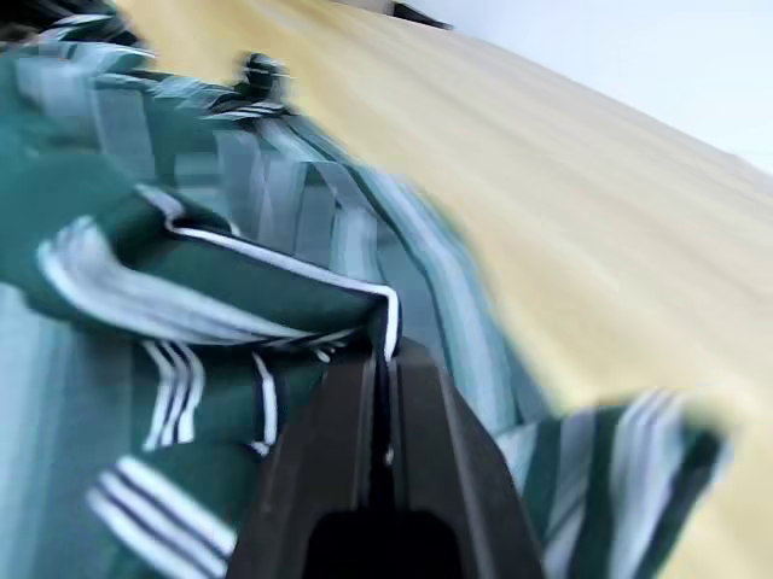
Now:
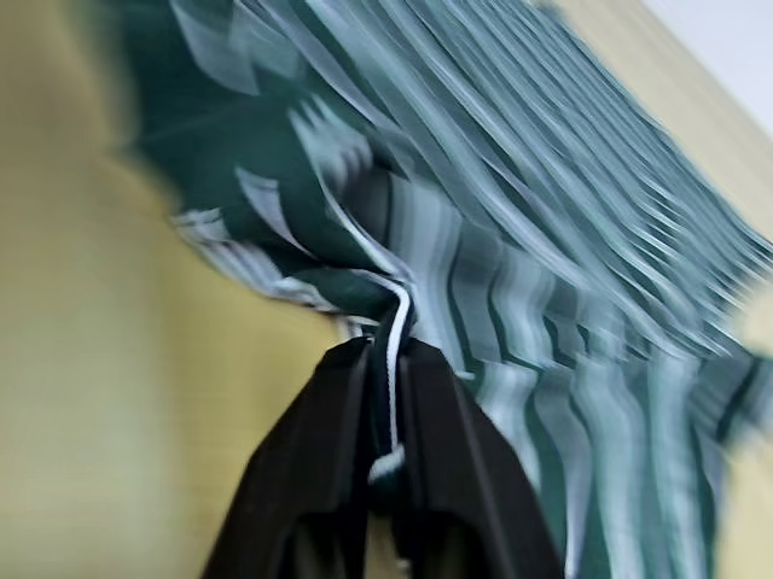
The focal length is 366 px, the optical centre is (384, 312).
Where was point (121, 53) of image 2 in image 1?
out of view
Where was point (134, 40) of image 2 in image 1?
out of view
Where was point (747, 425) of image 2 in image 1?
[713, 468]
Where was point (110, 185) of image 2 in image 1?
out of view
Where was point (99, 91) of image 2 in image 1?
out of view
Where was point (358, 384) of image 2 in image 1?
on the gripper
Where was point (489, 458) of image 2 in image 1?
on the gripper
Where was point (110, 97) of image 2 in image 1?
out of view
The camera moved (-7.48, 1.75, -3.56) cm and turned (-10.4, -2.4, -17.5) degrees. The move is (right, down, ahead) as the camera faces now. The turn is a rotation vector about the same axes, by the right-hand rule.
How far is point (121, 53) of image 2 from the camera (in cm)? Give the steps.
Same point in image 1: out of view, so can't triangulate
Depth ≈ 13.2 cm
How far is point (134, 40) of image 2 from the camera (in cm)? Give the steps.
Same point in image 1: out of view, so can't triangulate
Depth ≈ 13.4 cm
